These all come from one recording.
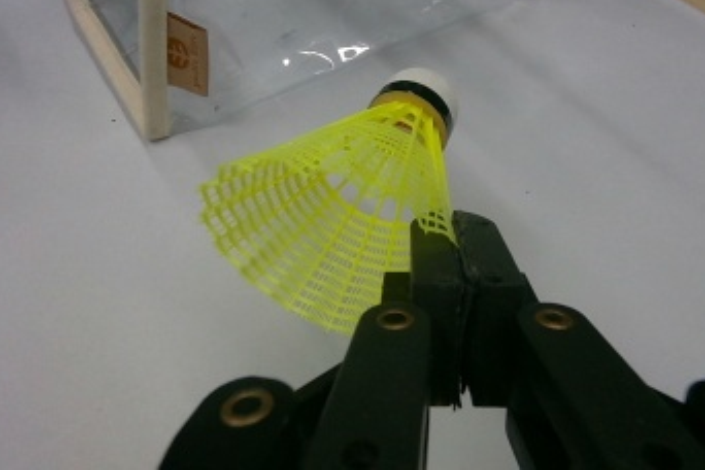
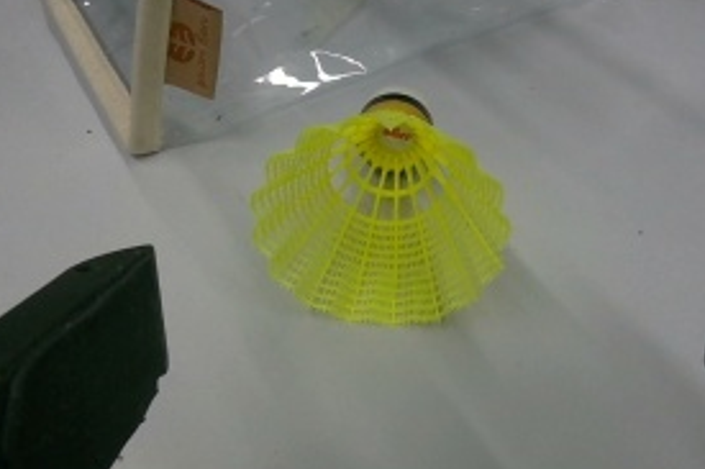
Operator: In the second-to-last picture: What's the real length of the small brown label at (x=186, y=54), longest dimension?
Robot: I'd put the small brown label at (x=186, y=54) at 3.0cm.
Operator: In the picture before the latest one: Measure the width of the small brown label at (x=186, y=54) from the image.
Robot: Around 1.7cm across.
